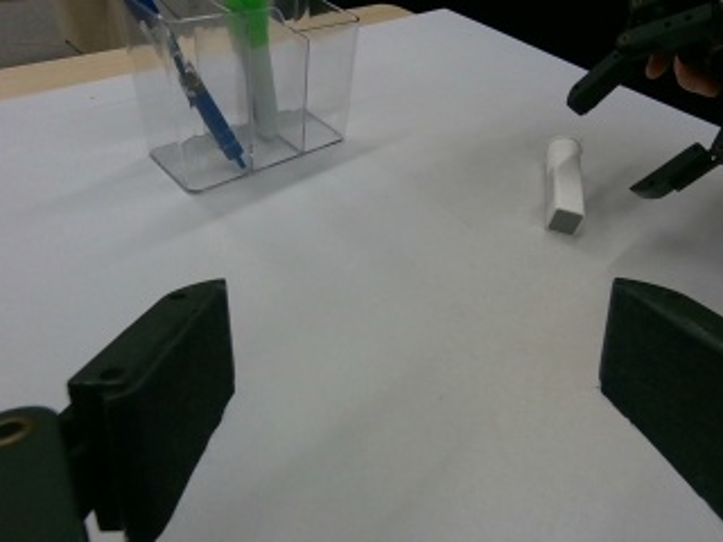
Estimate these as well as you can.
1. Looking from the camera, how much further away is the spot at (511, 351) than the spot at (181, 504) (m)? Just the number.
0.067
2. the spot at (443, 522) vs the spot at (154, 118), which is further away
spot at (154, 118)
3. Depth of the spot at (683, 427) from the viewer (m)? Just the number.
0.076
